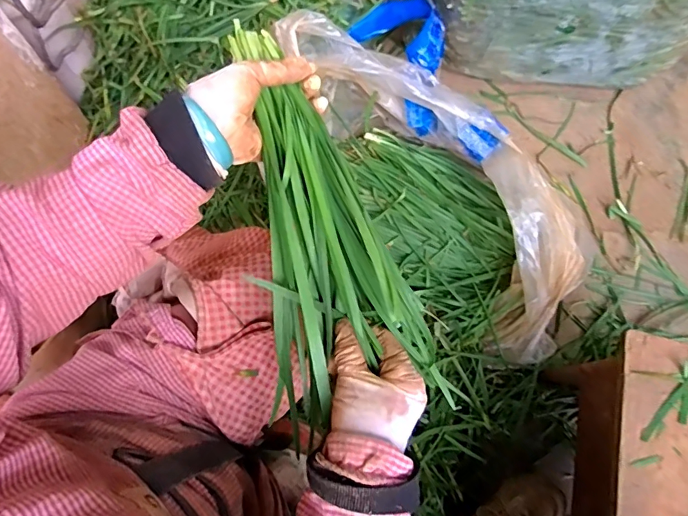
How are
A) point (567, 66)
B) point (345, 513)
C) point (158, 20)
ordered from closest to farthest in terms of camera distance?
1. point (345, 513)
2. point (158, 20)
3. point (567, 66)

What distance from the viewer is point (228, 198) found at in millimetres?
860

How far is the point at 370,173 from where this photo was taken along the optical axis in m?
0.828

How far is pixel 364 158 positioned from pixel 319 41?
8.85 inches

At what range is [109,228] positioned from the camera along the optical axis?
30.4 centimetres

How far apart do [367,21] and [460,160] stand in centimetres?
31.7

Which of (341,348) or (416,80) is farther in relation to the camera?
(416,80)

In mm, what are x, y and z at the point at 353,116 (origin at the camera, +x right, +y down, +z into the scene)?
(16, -262, 834)

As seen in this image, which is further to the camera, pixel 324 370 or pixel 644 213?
pixel 644 213

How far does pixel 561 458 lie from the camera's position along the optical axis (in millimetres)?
754

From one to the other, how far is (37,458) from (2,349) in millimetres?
72

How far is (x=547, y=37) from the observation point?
0.785 metres

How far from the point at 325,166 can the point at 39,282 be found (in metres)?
0.214

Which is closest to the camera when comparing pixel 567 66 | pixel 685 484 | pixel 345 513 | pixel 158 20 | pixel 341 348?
pixel 345 513

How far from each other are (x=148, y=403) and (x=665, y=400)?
0.559 meters

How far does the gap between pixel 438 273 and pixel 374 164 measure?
0.239 meters

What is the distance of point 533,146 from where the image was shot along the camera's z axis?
93.2cm

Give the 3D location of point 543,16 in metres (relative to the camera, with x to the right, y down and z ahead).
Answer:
(0.324, -0.393, 0.743)

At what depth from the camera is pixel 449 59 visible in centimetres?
92.0

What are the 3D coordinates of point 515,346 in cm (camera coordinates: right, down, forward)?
(29.0, 15.0, 77.2)

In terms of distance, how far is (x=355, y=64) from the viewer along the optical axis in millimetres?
711

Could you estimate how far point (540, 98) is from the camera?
0.963 meters

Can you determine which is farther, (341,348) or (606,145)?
(606,145)
